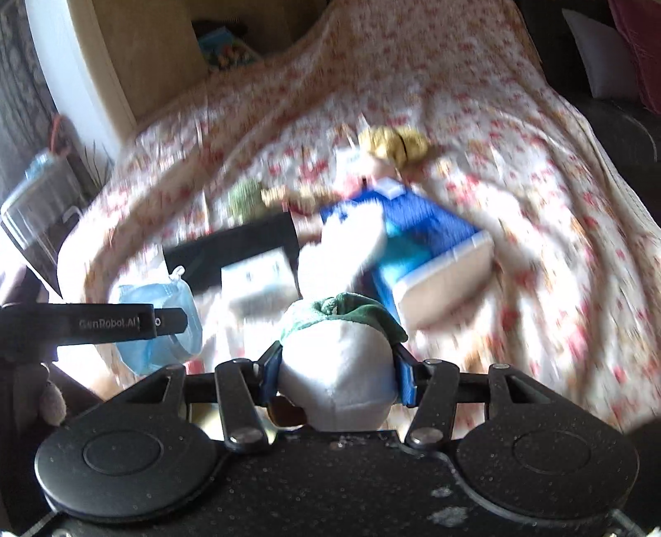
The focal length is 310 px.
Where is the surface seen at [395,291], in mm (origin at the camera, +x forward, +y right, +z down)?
(221, 40, 14)

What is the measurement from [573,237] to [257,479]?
0.326 metres

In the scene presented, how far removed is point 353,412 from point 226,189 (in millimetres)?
488

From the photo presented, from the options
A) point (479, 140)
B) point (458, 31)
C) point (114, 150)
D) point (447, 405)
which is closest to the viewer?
point (447, 405)

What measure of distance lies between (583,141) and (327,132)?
0.573 m

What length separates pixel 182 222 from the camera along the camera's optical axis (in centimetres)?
47.1

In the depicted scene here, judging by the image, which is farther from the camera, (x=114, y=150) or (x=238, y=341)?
(x=114, y=150)

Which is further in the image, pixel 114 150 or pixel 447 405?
pixel 114 150

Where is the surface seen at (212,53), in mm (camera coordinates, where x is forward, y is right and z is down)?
(811, -445, -764)

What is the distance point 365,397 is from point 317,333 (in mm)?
30

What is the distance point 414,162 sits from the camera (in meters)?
0.433

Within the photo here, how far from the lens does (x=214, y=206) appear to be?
0.477 metres

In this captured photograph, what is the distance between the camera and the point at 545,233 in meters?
0.255

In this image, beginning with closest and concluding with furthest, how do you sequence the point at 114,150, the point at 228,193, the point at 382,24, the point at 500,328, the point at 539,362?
the point at 539,362, the point at 500,328, the point at 228,193, the point at 114,150, the point at 382,24

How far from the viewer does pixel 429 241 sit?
24.1 cm

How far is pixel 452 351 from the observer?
0.231 metres

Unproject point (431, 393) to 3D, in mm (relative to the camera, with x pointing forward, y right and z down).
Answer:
(75, 24, 32)

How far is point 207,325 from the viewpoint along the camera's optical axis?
304 millimetres

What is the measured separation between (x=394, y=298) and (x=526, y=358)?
11.6 cm

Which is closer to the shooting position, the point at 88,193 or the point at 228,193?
the point at 228,193

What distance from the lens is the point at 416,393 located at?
95mm

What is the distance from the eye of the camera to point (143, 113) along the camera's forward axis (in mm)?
621

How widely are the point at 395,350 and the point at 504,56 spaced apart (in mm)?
993
